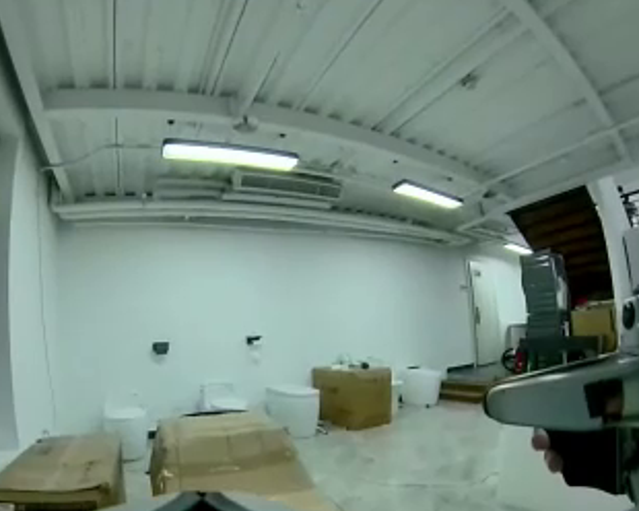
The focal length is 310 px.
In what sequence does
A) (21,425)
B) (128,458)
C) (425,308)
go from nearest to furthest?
(21,425)
(128,458)
(425,308)

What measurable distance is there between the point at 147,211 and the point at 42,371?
6.227 ft

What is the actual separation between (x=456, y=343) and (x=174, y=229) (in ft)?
16.11

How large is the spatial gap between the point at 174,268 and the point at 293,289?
148.8 cm

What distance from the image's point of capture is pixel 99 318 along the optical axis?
8.477ft

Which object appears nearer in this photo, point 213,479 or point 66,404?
point 213,479

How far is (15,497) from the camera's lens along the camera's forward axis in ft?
1.50

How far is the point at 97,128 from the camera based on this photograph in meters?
2.21

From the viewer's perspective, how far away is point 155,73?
1964mm

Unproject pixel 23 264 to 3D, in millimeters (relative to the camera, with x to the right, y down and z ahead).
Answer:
(-1951, -73, 1542)

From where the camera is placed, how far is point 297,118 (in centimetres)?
265.9

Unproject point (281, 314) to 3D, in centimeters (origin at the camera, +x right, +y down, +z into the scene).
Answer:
(-43.4, 69.2, 377.4)

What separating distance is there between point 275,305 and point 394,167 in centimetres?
209.3

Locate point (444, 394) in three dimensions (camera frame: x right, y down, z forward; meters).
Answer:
(2.015, 1.972, 4.703)

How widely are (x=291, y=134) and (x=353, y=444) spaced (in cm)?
288.0

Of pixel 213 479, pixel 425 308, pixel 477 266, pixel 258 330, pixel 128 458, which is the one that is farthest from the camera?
pixel 477 266

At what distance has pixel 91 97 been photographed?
180.9cm

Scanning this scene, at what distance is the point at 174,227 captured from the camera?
3354mm

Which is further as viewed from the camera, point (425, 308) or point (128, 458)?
point (425, 308)

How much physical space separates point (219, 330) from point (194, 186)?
1.60 m

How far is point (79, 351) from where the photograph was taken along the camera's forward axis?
2353 mm

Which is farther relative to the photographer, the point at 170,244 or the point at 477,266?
the point at 477,266

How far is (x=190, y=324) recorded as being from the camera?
3119 millimetres
